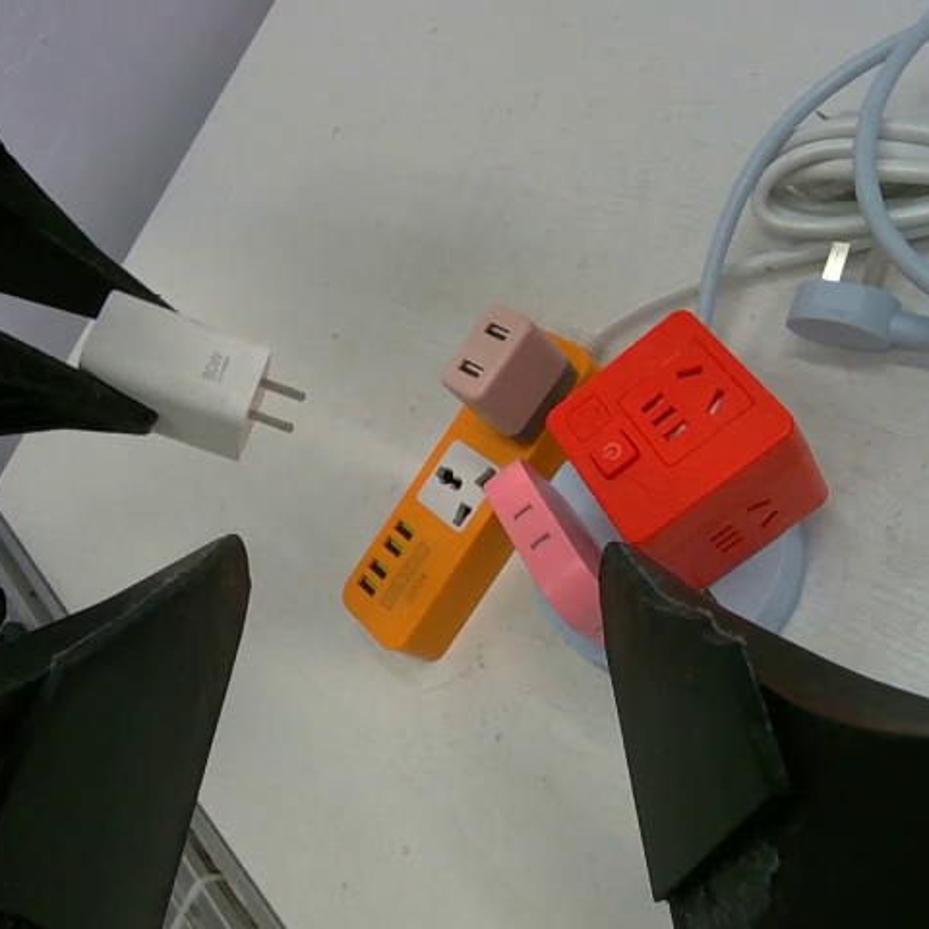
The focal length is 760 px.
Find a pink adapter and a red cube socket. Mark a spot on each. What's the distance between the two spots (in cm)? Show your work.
Pink adapter: pixel (558, 550), depth ≈ 23.9 cm
Red cube socket: pixel (691, 455), depth ≈ 22.2 cm
Difference across the image ≈ 4.7 cm
Depth difference = 23.9 − 22.2 = 1.7 cm
Total distance = √(difference across the image² + depth difference²) = √(4.7² + 1.7²) = 5.0 cm
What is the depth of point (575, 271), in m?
0.39
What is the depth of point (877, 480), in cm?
27.2
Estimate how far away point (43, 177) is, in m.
0.68
